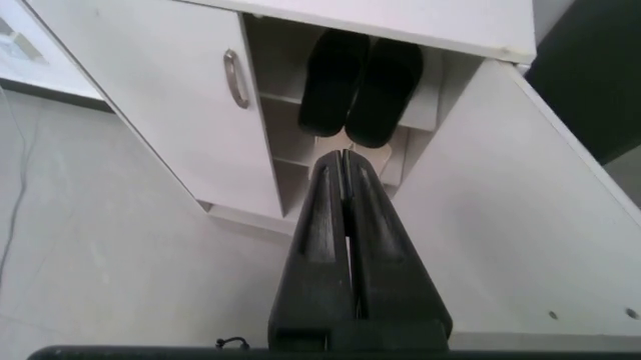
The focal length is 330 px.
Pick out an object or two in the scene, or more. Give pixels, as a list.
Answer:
- black slippers [365,87]
- open door [501,209]

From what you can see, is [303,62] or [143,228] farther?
[143,228]

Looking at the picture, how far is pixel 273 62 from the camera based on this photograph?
66.4 cm

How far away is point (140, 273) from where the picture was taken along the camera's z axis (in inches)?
43.16

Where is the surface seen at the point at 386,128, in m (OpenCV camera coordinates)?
(0.117, -0.087, 0.559)

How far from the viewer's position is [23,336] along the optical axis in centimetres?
105.4

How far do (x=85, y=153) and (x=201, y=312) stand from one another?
765 millimetres

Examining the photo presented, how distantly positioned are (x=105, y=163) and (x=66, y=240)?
30.8cm

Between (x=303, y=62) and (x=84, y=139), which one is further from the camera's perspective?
(x=84, y=139)

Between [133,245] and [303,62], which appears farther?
[133,245]

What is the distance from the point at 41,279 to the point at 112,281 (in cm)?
25.2

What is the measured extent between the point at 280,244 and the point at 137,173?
0.627 meters

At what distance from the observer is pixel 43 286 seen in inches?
43.47

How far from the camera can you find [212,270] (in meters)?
1.097

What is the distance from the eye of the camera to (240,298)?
107.5 cm

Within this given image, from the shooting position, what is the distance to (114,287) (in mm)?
1093

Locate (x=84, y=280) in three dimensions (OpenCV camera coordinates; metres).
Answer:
(-0.788, 0.344, 1.104)

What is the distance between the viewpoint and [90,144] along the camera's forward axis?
49.51 inches
